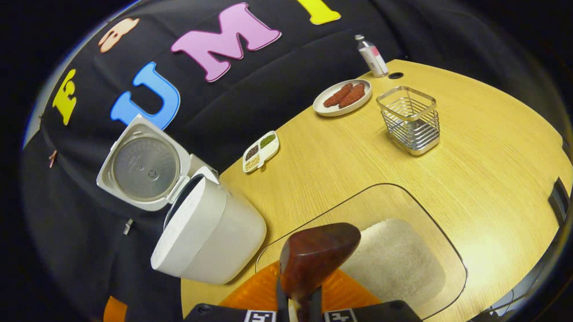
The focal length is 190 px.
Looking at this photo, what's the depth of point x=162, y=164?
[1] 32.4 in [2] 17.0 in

[2] 17.0 in

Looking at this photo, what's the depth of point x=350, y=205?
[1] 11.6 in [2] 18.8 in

[1] 11.6 in

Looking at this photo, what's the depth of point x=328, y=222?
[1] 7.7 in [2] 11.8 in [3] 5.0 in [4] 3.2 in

[2] 11.8 in

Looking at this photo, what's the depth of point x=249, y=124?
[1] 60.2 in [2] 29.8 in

[2] 29.8 in

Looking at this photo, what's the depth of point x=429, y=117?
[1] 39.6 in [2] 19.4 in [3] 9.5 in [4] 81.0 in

[3] 9.5 in

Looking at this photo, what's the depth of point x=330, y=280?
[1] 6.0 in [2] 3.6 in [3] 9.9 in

[2] 3.6 in

